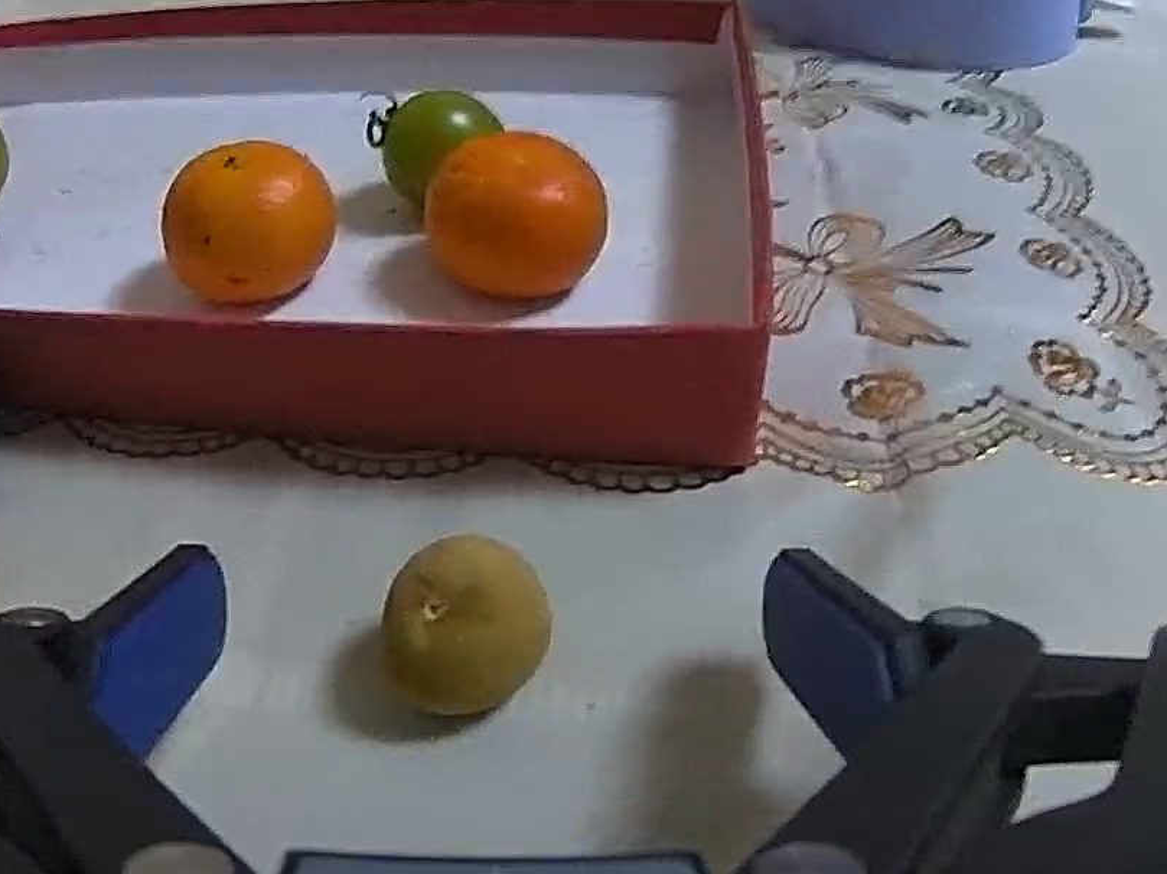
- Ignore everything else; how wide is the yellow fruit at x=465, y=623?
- It measures about 2.6 centimetres.
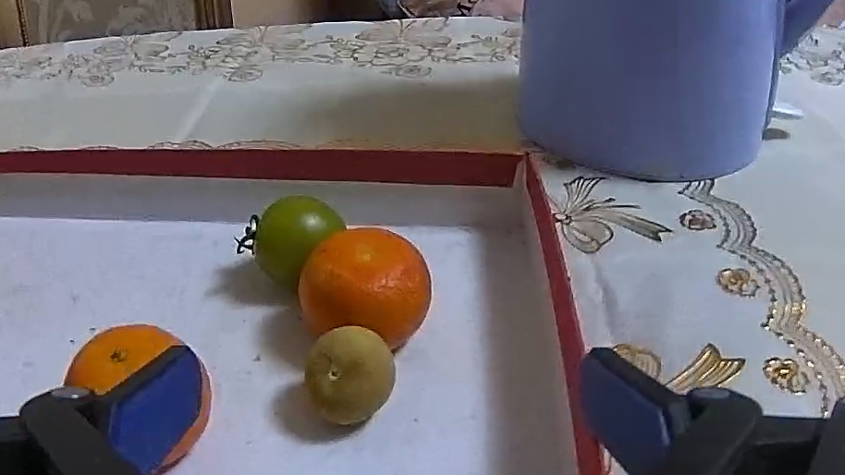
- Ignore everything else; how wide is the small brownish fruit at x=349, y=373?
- It measures about 2.6 centimetres.
